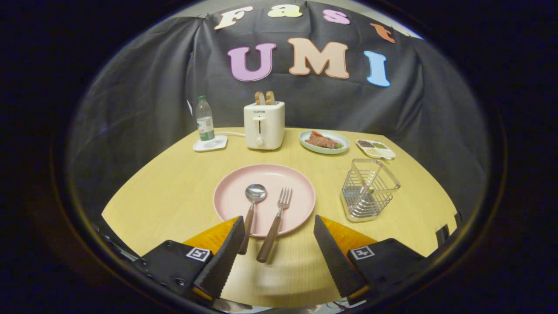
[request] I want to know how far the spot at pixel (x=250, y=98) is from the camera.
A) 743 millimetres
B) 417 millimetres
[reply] A) 743 millimetres
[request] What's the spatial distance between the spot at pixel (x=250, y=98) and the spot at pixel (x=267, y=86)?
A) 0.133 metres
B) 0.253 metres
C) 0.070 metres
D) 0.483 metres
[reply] A) 0.133 metres
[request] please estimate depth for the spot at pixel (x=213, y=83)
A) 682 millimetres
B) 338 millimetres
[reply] A) 682 millimetres
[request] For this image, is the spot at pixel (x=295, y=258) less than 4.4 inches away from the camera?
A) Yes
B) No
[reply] B) No
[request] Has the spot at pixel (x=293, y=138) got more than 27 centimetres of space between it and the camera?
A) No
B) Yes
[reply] B) Yes
